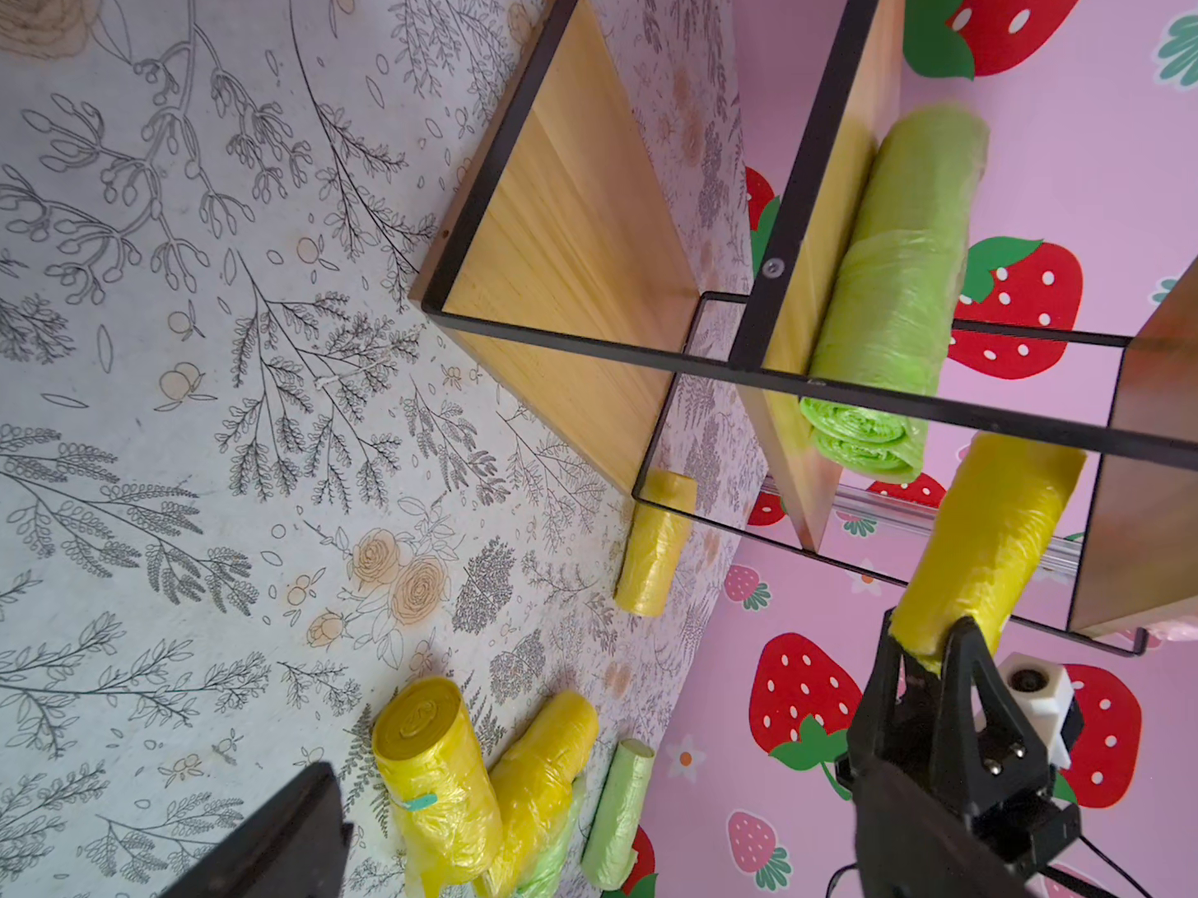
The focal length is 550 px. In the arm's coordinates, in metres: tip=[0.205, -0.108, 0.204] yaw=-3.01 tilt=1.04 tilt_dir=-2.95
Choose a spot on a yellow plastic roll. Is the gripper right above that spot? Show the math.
Yellow plastic roll: at (1004, 503)
Where the gripper would land: (115, 506)
Gap right in the image ≈ 0.271 m
Gap up in the image ≈ -0.050 m
Image right, in the arm's axes = (cos(yaw), sin(yaw)) = (cos(-3.01), sin(-3.01)) = (-0.991, -0.131)
Image up, in the arm's axes = (-sin(yaw), cos(yaw)) = (0.131, -0.991)
Move = gap right * image right + gap up * image up = 0.271 * (-0.991, -0.131) + (-0.050) * (0.131, -0.991) = (-0.275, 0.014) m
New position = tip + move = (0.205, -0.108) + (-0.275, 0.014) = (-0.070, -0.094) m
Distance to move = sqrt((-0.275)^2 + 0.014^2) = 0.275 m
Lined up (within 0.02 m)? 0.275 >= 0.02, so no
